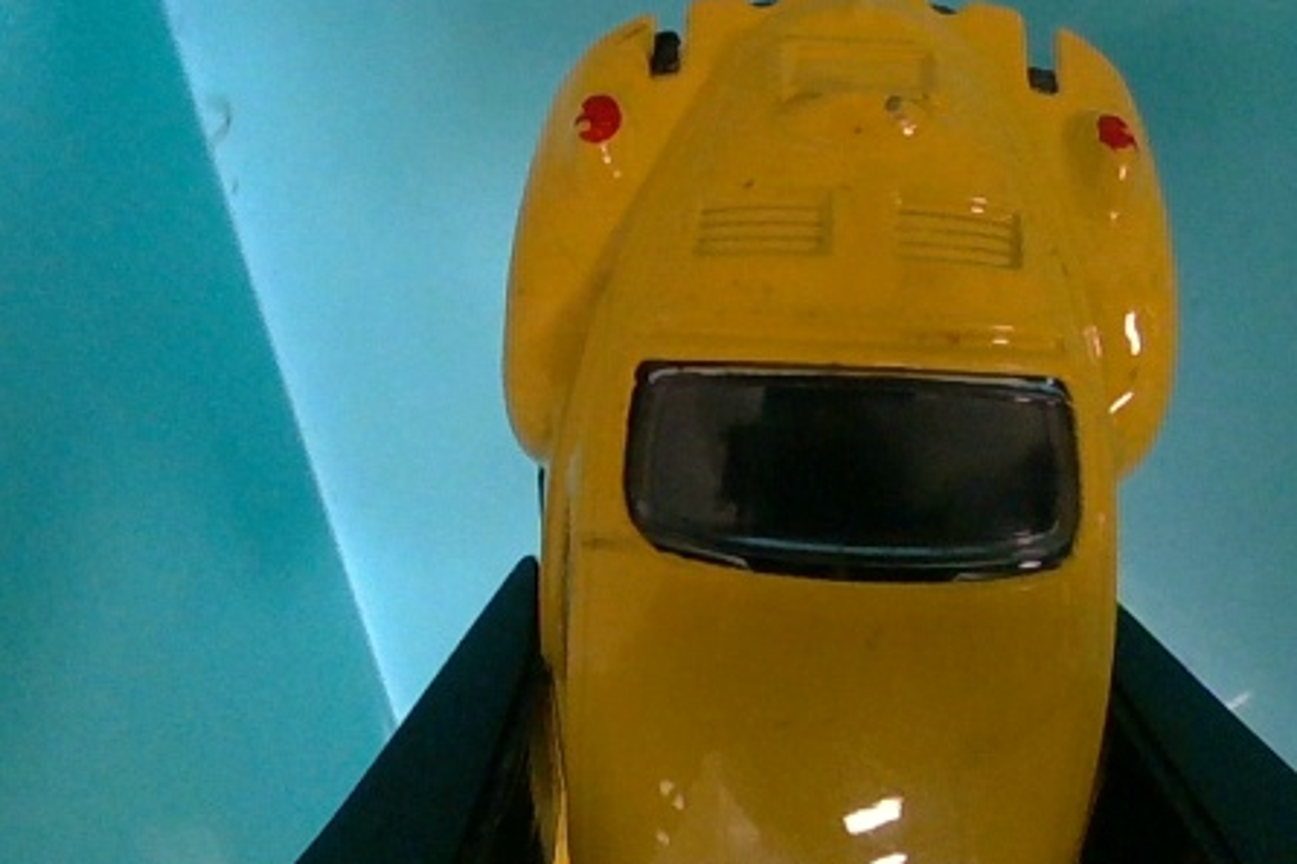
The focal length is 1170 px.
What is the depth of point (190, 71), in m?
0.185
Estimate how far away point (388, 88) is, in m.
0.186
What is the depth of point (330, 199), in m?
0.192
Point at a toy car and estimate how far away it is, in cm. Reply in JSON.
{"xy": [830, 481], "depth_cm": 6.7}
